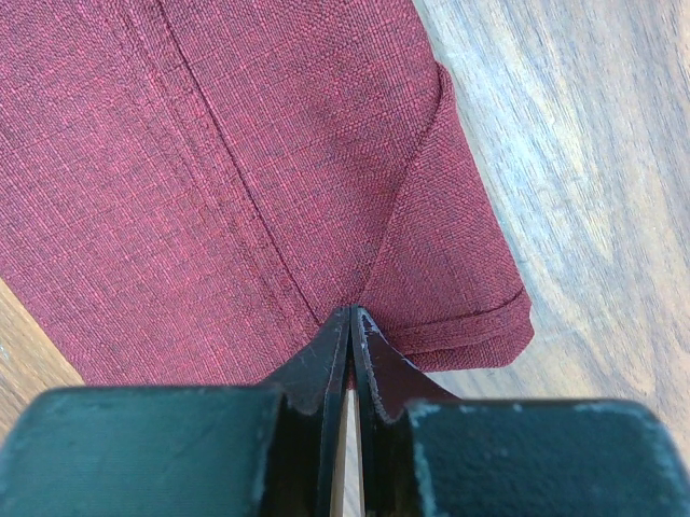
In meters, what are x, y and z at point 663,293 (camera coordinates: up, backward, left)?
(-0.010, -0.145, -0.107)

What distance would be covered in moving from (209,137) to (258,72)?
0.083 feet

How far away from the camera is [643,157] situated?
130 mm

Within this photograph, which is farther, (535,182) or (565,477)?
(535,182)

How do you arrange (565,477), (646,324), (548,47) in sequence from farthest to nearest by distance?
(646,324) → (548,47) → (565,477)

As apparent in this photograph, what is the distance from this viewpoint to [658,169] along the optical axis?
0.131 metres

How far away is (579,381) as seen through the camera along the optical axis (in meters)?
0.159

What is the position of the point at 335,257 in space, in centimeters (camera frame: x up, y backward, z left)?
(0.2, -14.3, 0.6)

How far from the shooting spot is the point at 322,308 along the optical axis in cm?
14.9

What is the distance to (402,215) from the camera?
0.135 meters

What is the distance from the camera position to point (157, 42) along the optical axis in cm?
12.5

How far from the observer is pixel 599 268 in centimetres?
14.3

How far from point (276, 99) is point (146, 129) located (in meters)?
0.045

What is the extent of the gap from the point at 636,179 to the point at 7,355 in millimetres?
247

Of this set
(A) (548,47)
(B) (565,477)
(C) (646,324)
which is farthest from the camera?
(C) (646,324)

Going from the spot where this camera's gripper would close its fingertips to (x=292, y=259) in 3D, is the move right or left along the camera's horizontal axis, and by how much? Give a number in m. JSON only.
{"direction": "left", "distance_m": 0.019}

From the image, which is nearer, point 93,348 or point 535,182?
point 535,182

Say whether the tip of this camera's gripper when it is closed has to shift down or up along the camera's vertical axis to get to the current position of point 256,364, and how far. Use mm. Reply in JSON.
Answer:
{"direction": "down", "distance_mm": 20}

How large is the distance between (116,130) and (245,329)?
3.12 inches

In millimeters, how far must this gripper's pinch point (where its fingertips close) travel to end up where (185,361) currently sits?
67

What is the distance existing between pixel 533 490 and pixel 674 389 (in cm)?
17.0

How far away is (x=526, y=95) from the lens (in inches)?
5.01

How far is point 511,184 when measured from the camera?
0.136 metres

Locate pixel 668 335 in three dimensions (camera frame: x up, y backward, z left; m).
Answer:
(-0.025, -0.150, -0.113)

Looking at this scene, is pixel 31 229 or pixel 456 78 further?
pixel 31 229

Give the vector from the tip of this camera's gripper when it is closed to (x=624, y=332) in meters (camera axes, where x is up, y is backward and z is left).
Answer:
(-0.006, -0.001, -0.099)

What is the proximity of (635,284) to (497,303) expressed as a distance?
2.09 inches
